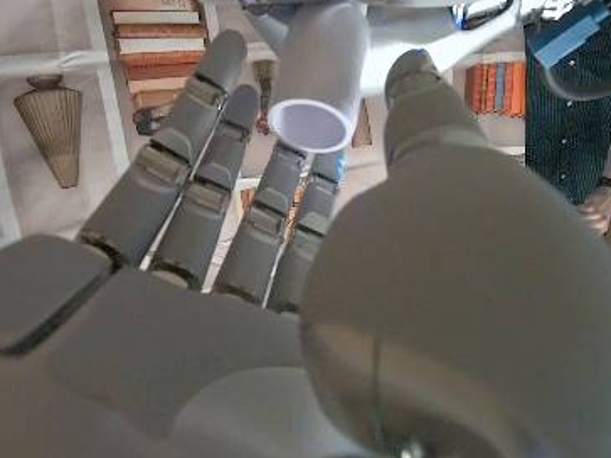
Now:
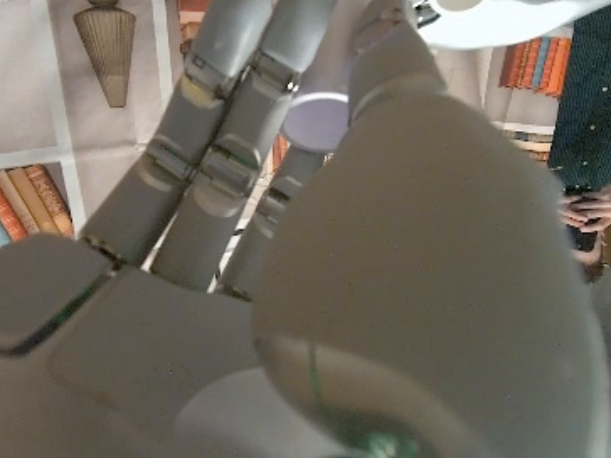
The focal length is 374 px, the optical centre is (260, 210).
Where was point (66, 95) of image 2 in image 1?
[11, 182]
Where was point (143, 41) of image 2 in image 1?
[92, 116]
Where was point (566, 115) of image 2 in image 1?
[534, 133]
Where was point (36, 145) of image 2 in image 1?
out of view
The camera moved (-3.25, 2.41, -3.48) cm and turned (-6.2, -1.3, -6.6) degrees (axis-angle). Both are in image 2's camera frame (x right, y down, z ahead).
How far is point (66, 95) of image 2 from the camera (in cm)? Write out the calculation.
In image 1: (11, 182)
Lens distortion: small, but non-square pixels can throw off triangulation
Estimated depth ≈ 50.7 cm
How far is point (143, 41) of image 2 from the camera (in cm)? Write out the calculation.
In image 1: (92, 116)
Lens distortion: small, but non-square pixels can throw off triangulation
Estimated depth ≈ 52.9 cm
